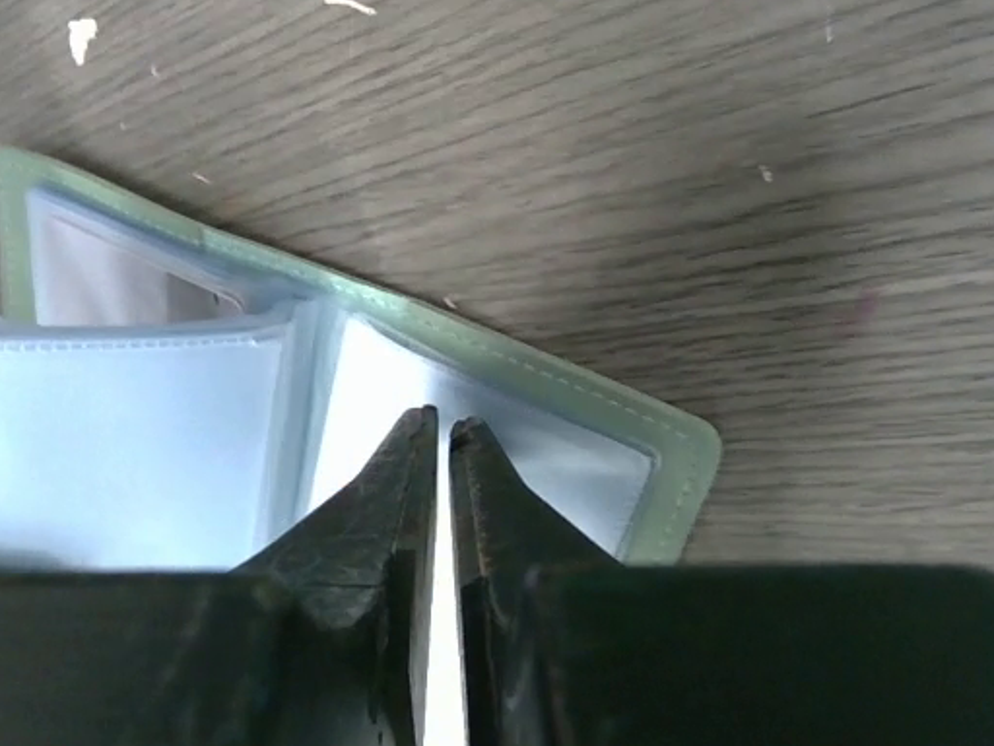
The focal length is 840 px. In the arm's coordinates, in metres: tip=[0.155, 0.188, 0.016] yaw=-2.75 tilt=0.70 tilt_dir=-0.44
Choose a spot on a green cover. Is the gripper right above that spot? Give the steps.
Green cover: at (598, 403)
Spot straight below the gripper: (457, 424)
Gap right in the picture ≈ 0.027 m
Gap up in the picture ≈ 0.010 m
Picture right, in the arm's axes = (cos(yaw), sin(yaw)) = (cos(-2.75), sin(-2.75)) = (-0.924, -0.382)
Picture up, in the arm's axes = (-sin(yaw), cos(yaw)) = (0.382, -0.924)
Move = gap right · picture right + gap up · picture up = 0.027 · (-0.924, -0.382) + 0.010 · (0.382, -0.924) = (-0.021, -0.020) m
Target = tip + move = (0.155, 0.188) + (-0.021, -0.020) = (0.134, 0.168) m
Length of the move = √((-0.021)² + (-0.020)²) = 0.029 m
Lined up (within 0.02 m)? 0.029 ≥ 0.02, so no
